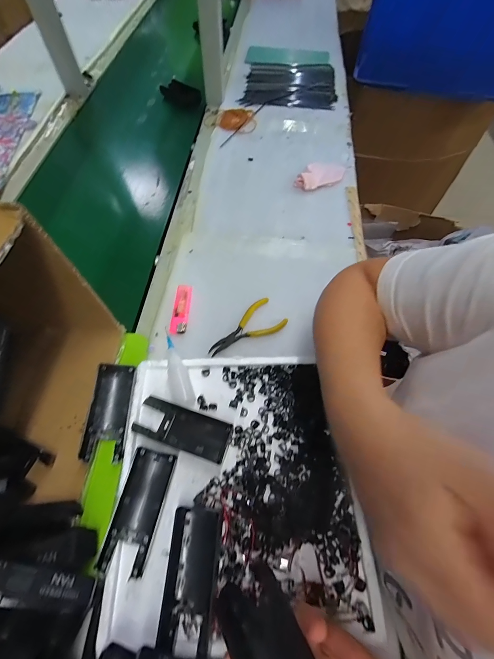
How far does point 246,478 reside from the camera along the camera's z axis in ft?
1.059

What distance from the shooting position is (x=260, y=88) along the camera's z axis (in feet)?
2.372

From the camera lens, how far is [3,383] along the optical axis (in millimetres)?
347

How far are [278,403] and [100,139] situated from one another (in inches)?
37.46

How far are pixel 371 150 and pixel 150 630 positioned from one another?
132.4 cm

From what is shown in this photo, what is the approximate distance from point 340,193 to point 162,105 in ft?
1.820

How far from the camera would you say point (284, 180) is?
0.585 metres

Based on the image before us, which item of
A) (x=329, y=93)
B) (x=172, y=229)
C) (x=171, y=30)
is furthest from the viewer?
(x=171, y=30)

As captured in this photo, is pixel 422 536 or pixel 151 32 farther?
pixel 151 32

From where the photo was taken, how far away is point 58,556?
263 mm

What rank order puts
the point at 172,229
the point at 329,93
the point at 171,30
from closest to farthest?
the point at 172,229 < the point at 329,93 < the point at 171,30

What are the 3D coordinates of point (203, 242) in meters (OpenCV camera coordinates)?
(-0.074, -0.146, 0.506)

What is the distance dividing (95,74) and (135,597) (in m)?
1.060

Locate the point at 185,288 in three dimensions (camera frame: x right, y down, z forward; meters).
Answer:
(-0.093, -0.062, 0.457)

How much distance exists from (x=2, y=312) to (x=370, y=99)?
1.129 m

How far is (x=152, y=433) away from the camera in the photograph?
342mm

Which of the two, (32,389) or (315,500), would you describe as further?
(32,389)

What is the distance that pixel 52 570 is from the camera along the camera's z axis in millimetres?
251

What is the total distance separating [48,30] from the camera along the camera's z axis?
0.612 meters

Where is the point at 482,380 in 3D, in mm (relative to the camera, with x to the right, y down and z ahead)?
(168, 36, 215)

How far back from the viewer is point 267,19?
41.08 inches

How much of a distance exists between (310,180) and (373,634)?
0.619m

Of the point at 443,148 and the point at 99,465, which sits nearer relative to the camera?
the point at 99,465
